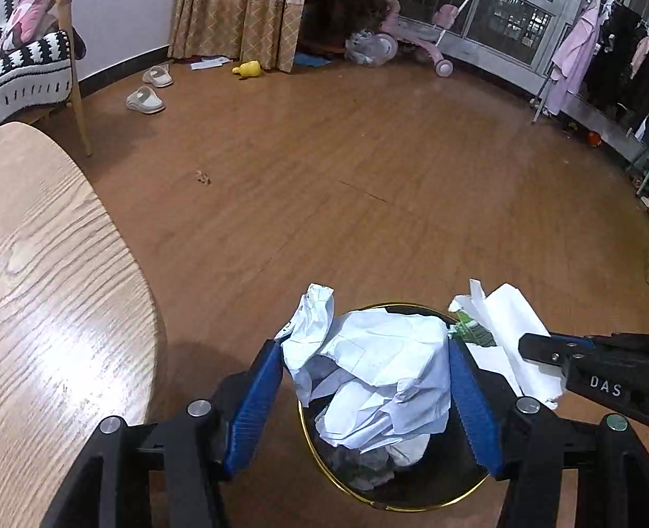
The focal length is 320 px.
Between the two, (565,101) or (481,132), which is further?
(565,101)

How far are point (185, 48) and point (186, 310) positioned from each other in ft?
5.79

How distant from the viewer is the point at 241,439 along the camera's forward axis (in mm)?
71

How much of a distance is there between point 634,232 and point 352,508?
2.01 metres

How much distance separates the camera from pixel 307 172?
95.4 centimetres

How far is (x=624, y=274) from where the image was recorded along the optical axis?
0.94 meters

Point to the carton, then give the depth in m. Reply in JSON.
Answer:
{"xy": [504, 327], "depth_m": 0.195}

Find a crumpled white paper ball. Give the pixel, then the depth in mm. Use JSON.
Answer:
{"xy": [378, 369], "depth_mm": 103}

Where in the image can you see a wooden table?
(18,290)

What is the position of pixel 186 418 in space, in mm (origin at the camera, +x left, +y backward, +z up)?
(36, -70, -38)

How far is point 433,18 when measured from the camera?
1940mm

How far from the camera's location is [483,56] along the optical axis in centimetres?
223.6

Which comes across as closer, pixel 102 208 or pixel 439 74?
pixel 102 208

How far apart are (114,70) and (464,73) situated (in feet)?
9.08

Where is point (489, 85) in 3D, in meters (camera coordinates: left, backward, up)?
(-1.432, -2.302, 1.609)

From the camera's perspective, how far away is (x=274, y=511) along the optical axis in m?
0.40

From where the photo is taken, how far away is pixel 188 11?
1357mm

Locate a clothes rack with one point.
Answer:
[622, 53]

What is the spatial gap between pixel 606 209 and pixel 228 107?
79.03 inches

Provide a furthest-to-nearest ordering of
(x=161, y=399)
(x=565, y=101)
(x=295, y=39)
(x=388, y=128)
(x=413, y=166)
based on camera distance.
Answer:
(x=565, y=101)
(x=295, y=39)
(x=388, y=128)
(x=413, y=166)
(x=161, y=399)

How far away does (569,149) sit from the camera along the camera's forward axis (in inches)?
68.80
